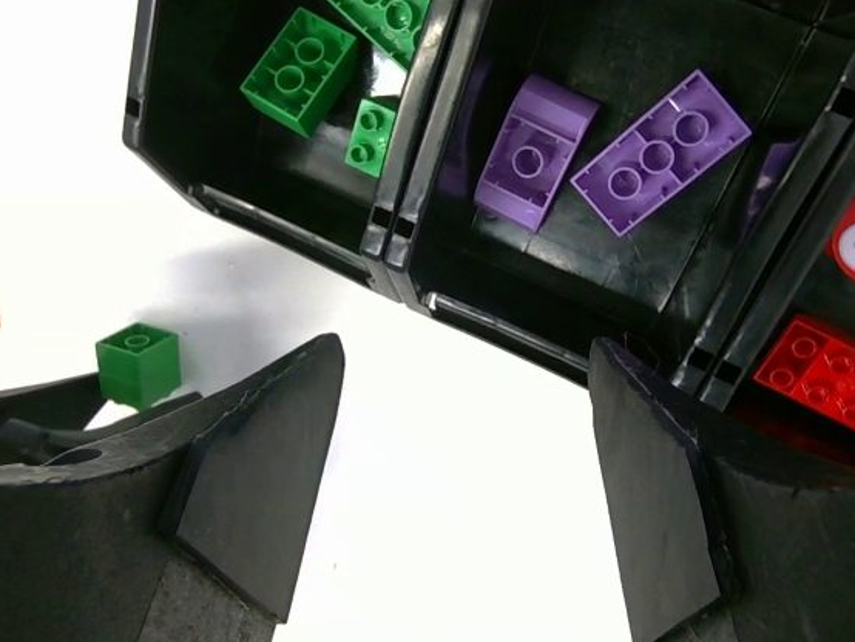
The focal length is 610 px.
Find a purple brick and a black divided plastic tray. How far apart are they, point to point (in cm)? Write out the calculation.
Purple brick: pixel (690, 128), depth ≈ 23.0 cm
Black divided plastic tray: pixel (601, 2), depth ≈ 24.3 cm
Offset in the image plane ≈ 6.3 cm
Depth offset = 24.3 - 23.0 = 1.3 cm
Straight-line distance = √(offset in the image plane² + depth offset²) = √(6.3² + 1.3²) = 6.4 cm
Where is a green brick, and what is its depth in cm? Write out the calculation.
Location: (306, 70)
Opposite edges: (272, 117), (335, 26)
Apparent span = √((335 - 272)² + (117 - 26)²) = 111 px
Physical span ≈ 5.1 cm
Distance = focal length · physical span / apparent span = 610 · 5.1 / 111 = 28.0 cm
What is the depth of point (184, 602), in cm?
7.6
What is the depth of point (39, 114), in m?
0.343
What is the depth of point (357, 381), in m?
0.338
